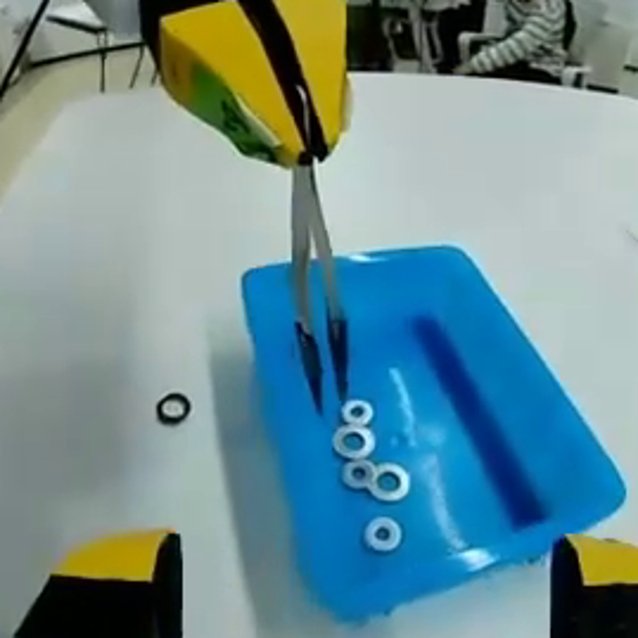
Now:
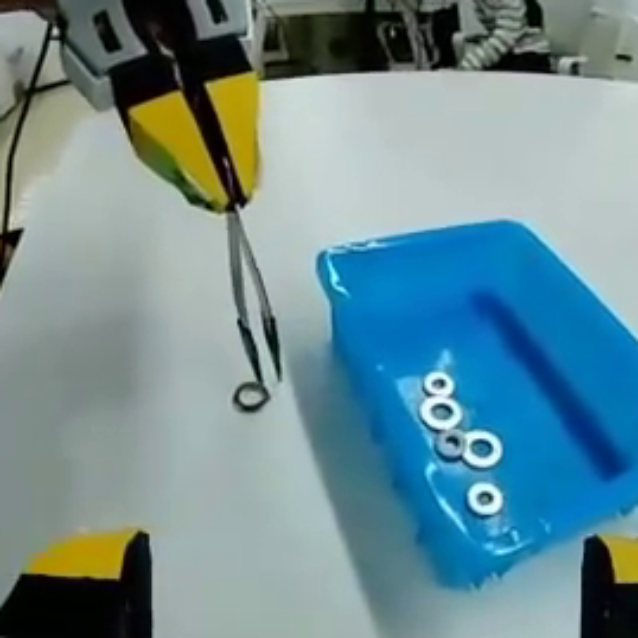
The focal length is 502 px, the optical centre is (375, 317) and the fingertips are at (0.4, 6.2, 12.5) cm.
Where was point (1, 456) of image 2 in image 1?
out of view
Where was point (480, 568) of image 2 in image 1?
[366, 605]
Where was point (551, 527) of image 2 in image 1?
[449, 569]
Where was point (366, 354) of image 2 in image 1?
[284, 376]
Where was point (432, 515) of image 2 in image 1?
[324, 547]
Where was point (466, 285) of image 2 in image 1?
[402, 310]
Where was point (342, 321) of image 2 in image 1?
[264, 341]
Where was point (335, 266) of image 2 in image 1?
[260, 286]
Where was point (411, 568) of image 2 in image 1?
[303, 596]
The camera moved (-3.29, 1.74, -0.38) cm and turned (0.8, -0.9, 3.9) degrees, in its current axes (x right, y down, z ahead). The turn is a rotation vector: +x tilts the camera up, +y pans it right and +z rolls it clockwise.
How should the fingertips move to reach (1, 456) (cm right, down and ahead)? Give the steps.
In image 1: out of view, so can't triangulate
Depth ≈ 19.9 cm
Right of the camera ≈ -19.4 cm
Down from the camera ≈ 7.2 cm
From the fingertips = (right, down, depth) - fingertips = (-19.4, 7.2, 19.9) - (0.4, 6.2, 12.5) = (-19.8, 1.0, 7.4) cm
Between the fingers? no
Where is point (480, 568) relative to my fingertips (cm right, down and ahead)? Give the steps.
In image 1: (366, 605)
Lens distortion: too large to triangulate
Depth ≈ 13.5 cm
Right of the camera ≈ 3.1 cm
Down from the camera ≈ 7.5 cm
From the fingertips = (right, down, depth) - fingertips = (3.1, 7.5, 13.5) - (0.4, 6.2, 12.5) = (2.7, 1.3, 1.0) cm
Between the fingers? maybe
